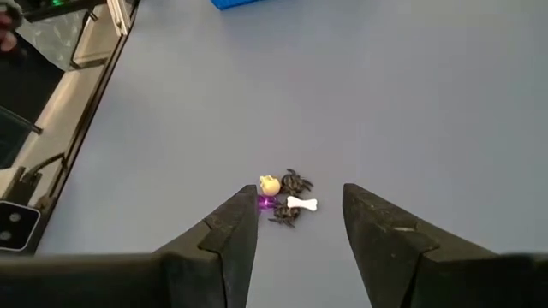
**Teleop check — nudging the hand 23 centimeters forward, would it still be short of the white bone at column 301, row 204?**
no

**pointing at the white bone at column 301, row 204: required horizontal and vertical move**
right: 1.3 centimeters, down: 6.6 centimeters

